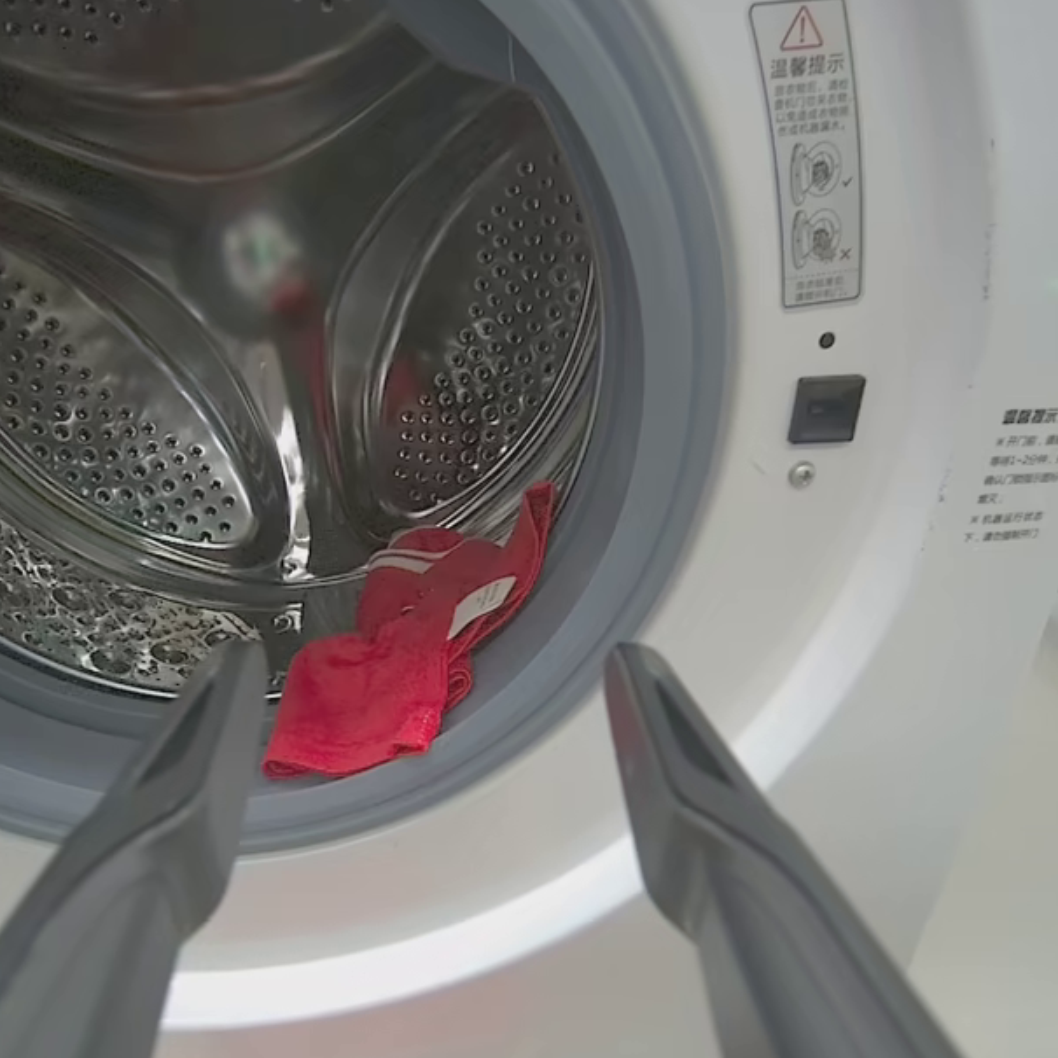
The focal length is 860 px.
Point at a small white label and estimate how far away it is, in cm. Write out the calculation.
Position in the image: (803, 46)
Endpoints: (797, 0), (831, 301)
Size in the image = sqrt((831 - 797)^2 + (301 - 0)^2) = 303 px
Actual size ≈ 8.0 cm
Depth = focal length * actual size / size in the image = 860 * 8.0 / 303 = 22.7 cm
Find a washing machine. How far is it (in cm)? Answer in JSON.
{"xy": [2, 268], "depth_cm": 53.0}
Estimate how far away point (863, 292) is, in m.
0.25
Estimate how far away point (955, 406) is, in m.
0.26
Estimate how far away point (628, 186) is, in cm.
22.8
